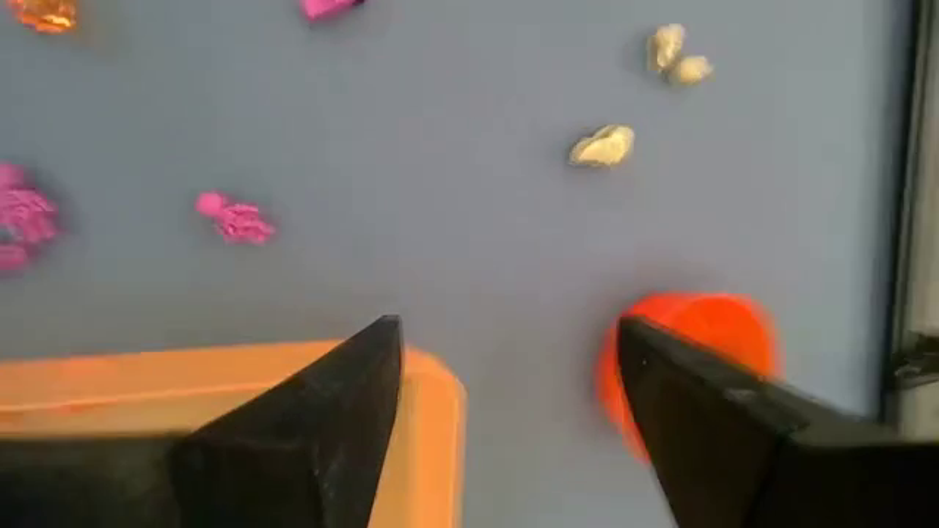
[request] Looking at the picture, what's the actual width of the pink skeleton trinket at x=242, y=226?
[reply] A gripper closing on the pink skeleton trinket at x=242, y=226 needs an opening of about 1.9 centimetres.
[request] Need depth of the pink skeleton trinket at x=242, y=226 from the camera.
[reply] The image puts the pink skeleton trinket at x=242, y=226 at a depth of 22.6 centimetres.
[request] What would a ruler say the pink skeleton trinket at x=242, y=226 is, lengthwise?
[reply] The actual length of the pink skeleton trinket at x=242, y=226 is close to 3.2 centimetres.
